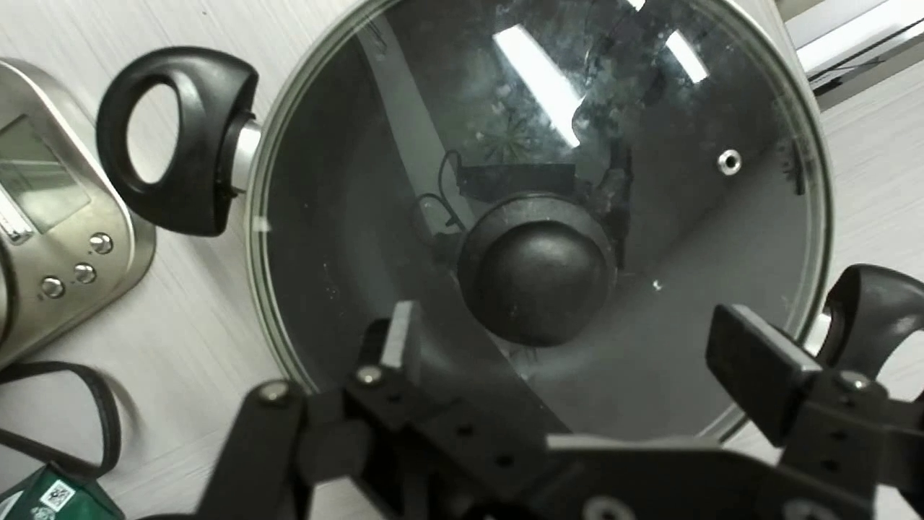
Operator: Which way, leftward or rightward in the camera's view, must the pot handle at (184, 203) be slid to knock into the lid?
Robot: rightward
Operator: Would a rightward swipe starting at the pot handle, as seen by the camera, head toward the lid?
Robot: yes
